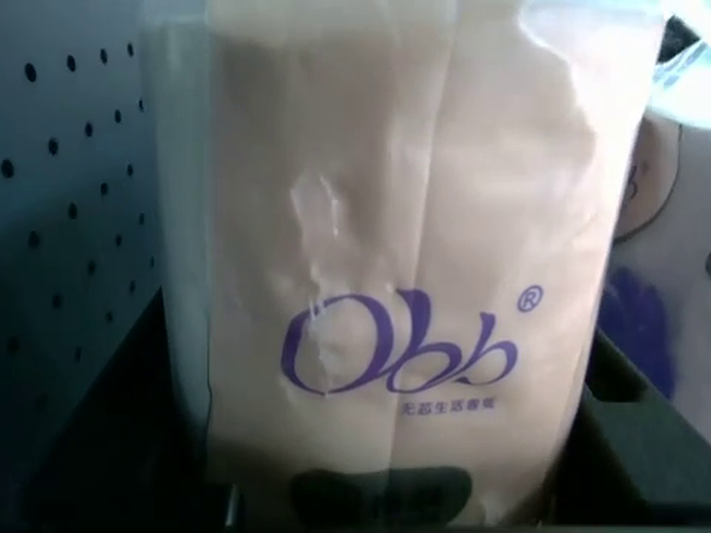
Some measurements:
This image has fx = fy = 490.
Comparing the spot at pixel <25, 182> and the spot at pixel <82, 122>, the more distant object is the spot at pixel <82, 122>.
